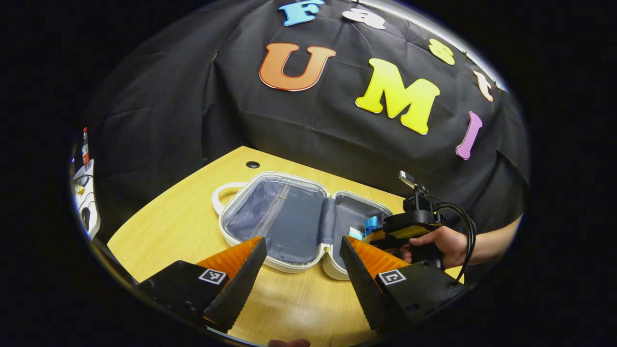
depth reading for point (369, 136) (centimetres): 57.3
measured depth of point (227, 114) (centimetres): 61.3
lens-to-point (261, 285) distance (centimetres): 20.2
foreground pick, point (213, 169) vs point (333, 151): point (213, 169)
